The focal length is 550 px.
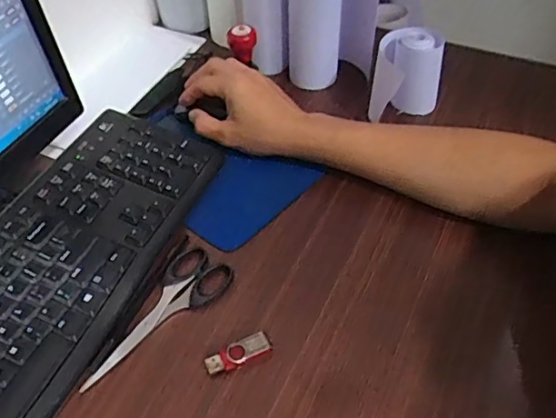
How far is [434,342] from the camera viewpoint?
18.07 inches

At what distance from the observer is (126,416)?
0.410 meters

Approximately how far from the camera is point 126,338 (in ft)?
1.478

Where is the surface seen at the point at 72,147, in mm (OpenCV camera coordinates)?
(-215, -64, 573)

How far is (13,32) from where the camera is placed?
0.446 metres

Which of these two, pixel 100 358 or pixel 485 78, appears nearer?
pixel 100 358

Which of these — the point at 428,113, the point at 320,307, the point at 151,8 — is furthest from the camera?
the point at 151,8

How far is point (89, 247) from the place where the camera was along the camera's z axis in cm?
49.0

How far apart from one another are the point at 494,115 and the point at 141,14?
1.627 feet

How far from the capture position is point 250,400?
1.370 ft

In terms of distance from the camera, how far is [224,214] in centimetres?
53.7

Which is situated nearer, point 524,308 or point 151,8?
point 524,308

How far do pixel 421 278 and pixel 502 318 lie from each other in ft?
0.245

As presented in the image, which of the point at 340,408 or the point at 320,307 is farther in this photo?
the point at 320,307

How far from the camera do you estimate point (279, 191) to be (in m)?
0.564

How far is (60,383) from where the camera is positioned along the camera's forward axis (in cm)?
41.8

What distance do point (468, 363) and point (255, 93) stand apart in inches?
12.60

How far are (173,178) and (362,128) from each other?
7.73 inches

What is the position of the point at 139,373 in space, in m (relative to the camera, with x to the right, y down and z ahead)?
(-0.109, 0.129, 0.431)

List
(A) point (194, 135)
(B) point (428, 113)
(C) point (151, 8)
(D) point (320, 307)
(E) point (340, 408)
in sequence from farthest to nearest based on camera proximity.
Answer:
(C) point (151, 8), (B) point (428, 113), (A) point (194, 135), (D) point (320, 307), (E) point (340, 408)

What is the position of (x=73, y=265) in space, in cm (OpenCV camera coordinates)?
(-17.8, 4.9, 47.7)

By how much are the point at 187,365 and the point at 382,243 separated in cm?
20.5

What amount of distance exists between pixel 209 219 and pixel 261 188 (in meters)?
0.066
